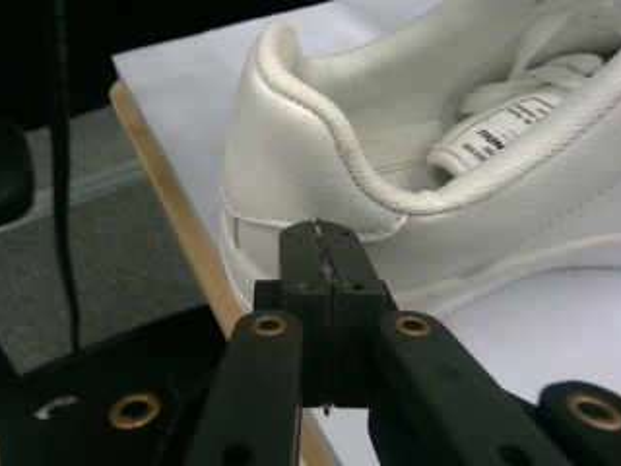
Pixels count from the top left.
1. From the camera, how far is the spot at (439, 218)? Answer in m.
0.110 m from the camera.
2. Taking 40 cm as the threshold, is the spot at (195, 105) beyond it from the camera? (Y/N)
N
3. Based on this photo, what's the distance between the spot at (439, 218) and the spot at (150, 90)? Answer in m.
It comes to 0.220 m.
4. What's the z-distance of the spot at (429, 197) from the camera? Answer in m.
Around 0.109 m.
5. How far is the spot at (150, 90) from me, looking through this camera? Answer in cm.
It's 26.1 cm away.
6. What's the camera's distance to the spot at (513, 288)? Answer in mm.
That's 181 mm.
